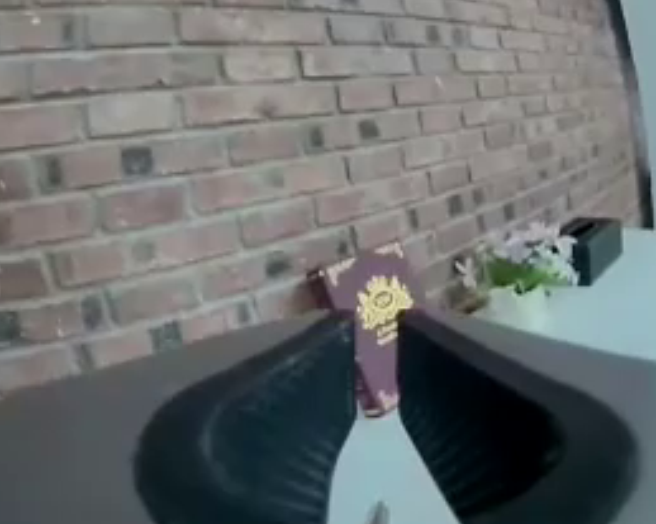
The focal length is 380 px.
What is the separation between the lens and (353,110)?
1.933 ft

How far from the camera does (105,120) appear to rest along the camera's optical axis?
0.428 m

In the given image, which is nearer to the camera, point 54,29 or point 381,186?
point 54,29

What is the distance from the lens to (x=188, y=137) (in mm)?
481

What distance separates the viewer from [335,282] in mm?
567

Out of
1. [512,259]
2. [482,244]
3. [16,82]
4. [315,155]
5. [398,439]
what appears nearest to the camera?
[16,82]

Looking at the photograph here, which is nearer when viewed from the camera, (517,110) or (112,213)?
(112,213)

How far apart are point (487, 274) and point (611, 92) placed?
1.039m

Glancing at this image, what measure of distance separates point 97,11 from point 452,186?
676mm

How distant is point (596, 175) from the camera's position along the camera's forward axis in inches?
41.57

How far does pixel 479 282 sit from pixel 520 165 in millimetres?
325

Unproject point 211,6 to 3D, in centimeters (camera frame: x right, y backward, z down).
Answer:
(-17.8, -44.5, -34.6)

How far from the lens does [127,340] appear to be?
50.4 cm

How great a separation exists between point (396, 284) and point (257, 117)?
0.332 metres

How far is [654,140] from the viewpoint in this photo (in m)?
1.113

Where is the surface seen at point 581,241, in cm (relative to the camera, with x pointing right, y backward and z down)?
(53.0, -72.6, -1.0)

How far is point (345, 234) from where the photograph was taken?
2.065ft

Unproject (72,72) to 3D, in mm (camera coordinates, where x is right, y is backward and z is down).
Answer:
(-329, -392, -208)

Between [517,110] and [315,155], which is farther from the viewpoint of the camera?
[517,110]

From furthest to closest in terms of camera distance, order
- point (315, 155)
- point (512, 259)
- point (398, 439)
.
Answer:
point (512, 259) > point (315, 155) > point (398, 439)

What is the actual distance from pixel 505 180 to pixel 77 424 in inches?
35.35

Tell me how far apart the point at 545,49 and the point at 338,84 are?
0.718 m

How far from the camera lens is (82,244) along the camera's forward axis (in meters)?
0.453
